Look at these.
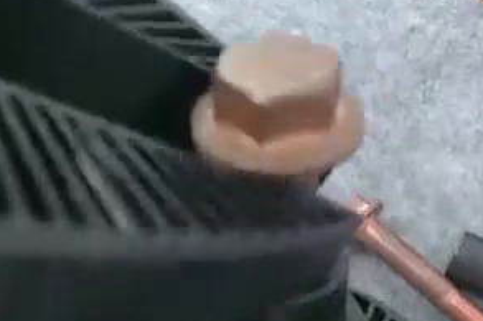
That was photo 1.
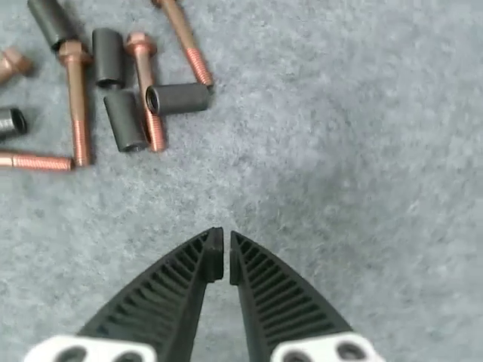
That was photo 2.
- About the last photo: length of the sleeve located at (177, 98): 4 cm
